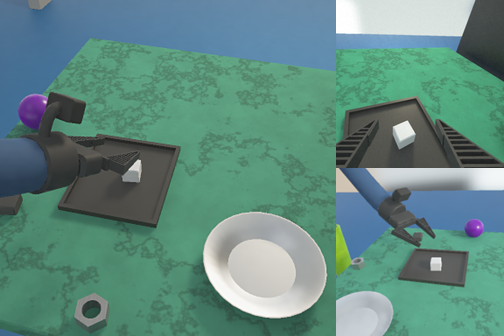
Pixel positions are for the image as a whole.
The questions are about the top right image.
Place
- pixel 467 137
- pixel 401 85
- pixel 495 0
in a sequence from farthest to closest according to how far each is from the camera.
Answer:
pixel 495 0 → pixel 401 85 → pixel 467 137

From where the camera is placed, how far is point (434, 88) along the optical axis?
0.323 metres

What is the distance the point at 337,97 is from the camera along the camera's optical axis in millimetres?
235

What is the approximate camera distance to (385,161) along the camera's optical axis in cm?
15.7

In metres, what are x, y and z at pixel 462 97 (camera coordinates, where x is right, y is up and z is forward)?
(0.118, -0.038, 0.308)

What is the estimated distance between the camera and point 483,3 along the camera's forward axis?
0.530 m

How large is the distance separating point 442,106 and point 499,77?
396 millimetres

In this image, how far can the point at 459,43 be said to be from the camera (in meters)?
0.688

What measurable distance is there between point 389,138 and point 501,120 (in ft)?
0.846

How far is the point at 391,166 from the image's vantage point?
15.3 centimetres

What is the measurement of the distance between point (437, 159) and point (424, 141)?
0.033 meters

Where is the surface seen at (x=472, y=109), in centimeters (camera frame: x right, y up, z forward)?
(13.0, -6.5, 27.7)

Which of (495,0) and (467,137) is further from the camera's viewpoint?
(495,0)

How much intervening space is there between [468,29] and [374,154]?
0.707m

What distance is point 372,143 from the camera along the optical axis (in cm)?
17.2

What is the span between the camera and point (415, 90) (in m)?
0.301
